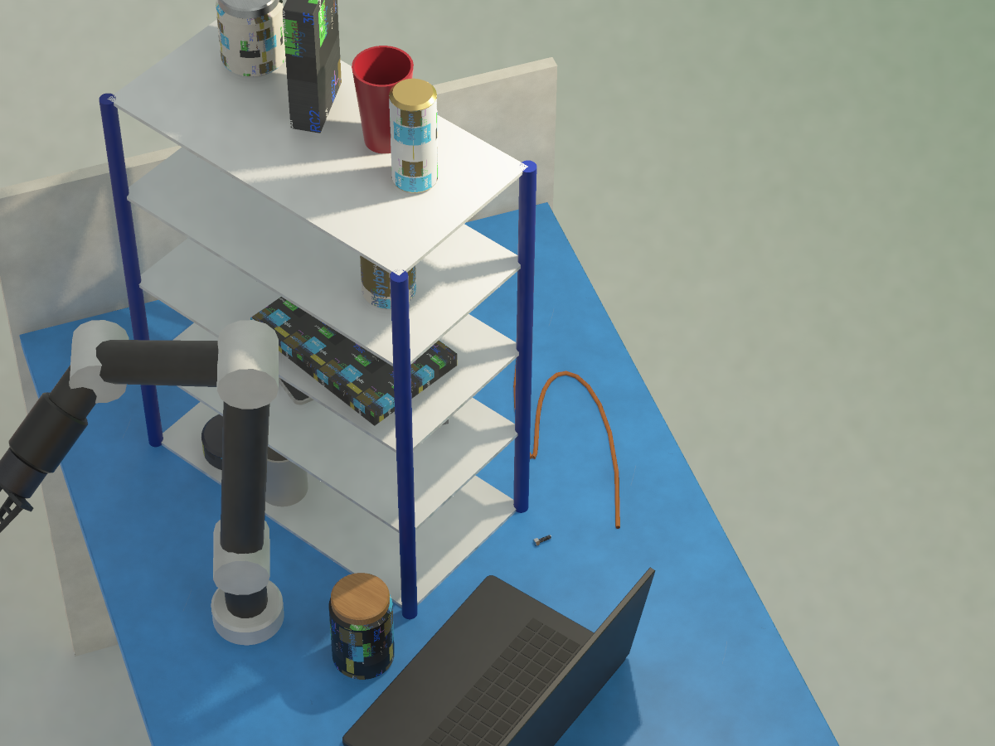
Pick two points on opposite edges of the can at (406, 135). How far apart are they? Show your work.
Actual size ~ 5.2 cm
Edges: (390, 136), (437, 135)
Apparent size = sqrt((437 - 390)**2 + (136 - 135)**2) = 47 px
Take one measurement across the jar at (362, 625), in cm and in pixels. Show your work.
Actual size ~ 7.7 cm
Edges: (330, 627), (392, 624)
Apparent size = sqrt((392 - 330)**2 + (627 - 624)**2) = 62 px
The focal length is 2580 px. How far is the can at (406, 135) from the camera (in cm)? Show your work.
Distance from the camera = focal length * actual size / apparent size = 2580 * 5.2 / 47 = 285.4 cm
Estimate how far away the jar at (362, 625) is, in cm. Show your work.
Distance from the camera = focal length * actual size / apparent size = 2580 * 7.7 / 62 = 320.4 cm
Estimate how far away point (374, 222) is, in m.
2.913
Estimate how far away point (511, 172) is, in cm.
296.9
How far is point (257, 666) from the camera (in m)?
3.265
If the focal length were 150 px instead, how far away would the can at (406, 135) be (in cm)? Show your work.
Distance from the camera = focal length * actual size / apparent size = 150 * 5.2 / 47 = 16.6 cm
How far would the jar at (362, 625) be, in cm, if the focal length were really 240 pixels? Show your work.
Distance from the camera = focal length * actual size / apparent size = 240 * 7.7 / 62 = 29.8 cm
